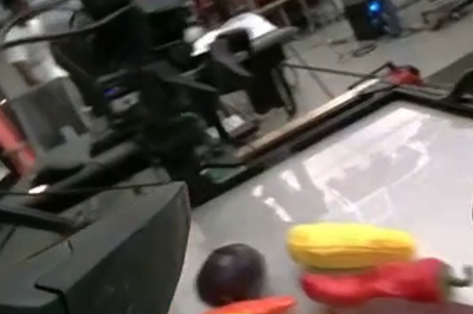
### How far apart sideways are the gripper tips and the pepper @ (x=419, y=281), and in what direction?
8.1 cm right

### What's the distance from my viewpoint to the pepper @ (x=419, y=281)?
31.7 cm

### In its own camera frame, must the tool tip rise or drop to point straight at the pepper @ (x=419, y=281)?
down

